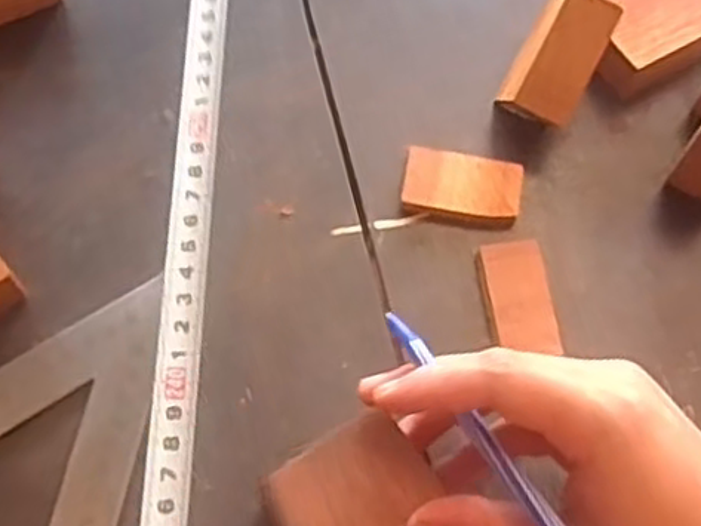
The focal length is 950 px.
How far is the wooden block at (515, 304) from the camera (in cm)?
42.4
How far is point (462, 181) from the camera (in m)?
0.444
